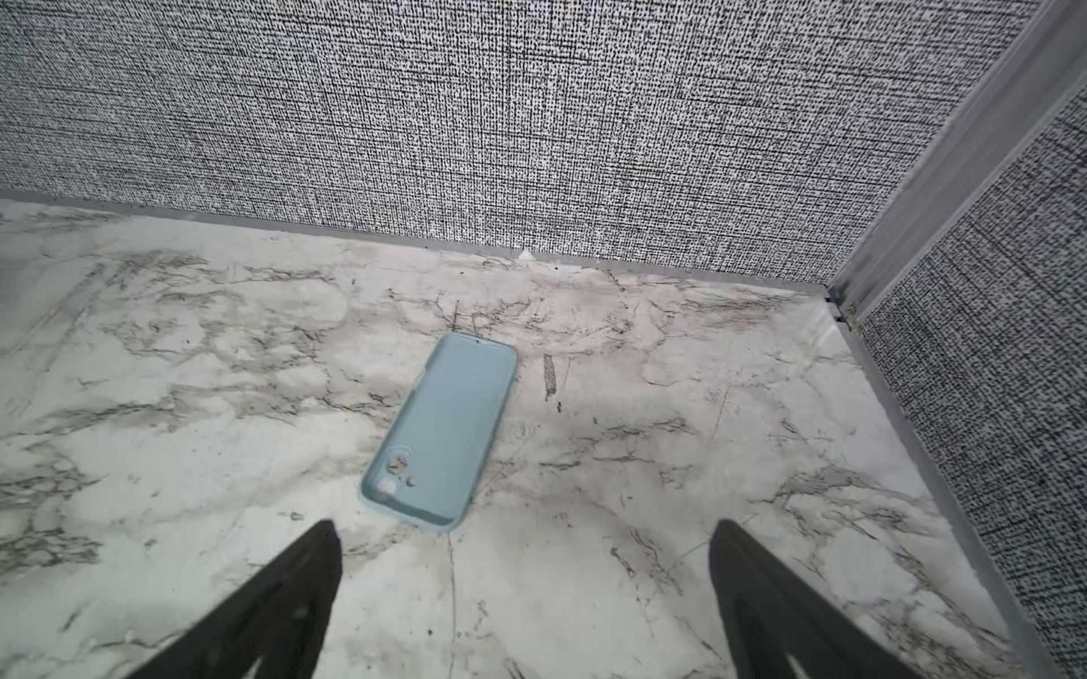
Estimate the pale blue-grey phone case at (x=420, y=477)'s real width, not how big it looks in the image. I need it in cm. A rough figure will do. 8
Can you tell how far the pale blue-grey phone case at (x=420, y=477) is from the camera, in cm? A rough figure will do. 27
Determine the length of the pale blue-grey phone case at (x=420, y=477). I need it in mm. 152
